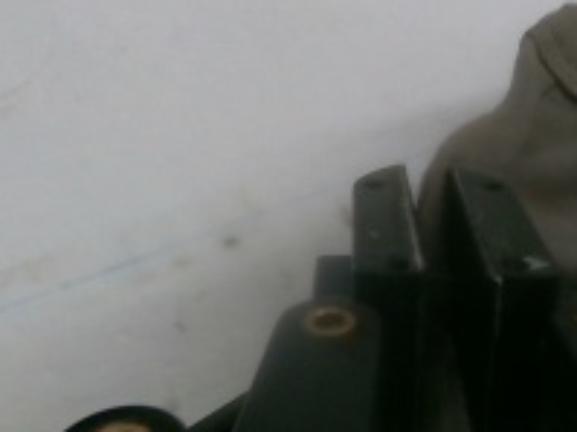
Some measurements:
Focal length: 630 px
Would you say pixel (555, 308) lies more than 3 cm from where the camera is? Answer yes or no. yes
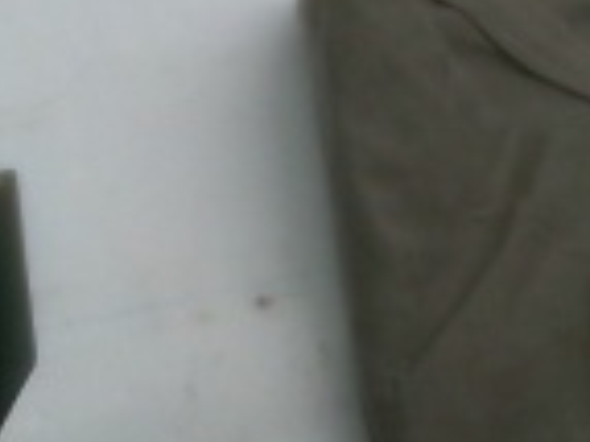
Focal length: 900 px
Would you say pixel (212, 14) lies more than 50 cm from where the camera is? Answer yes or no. no
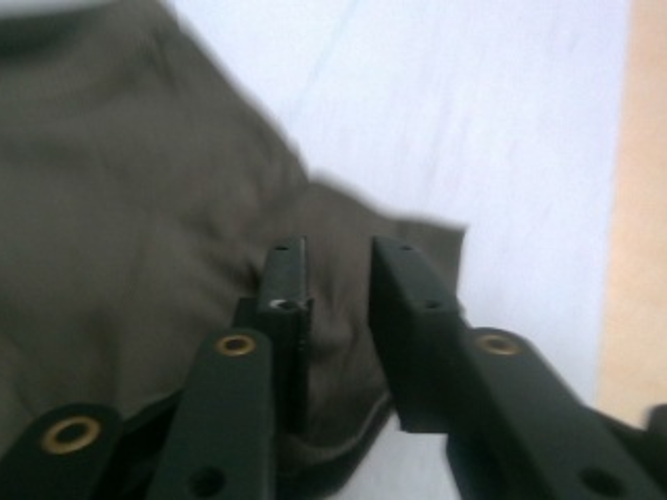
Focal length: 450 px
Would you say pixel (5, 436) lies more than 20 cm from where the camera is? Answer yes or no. no
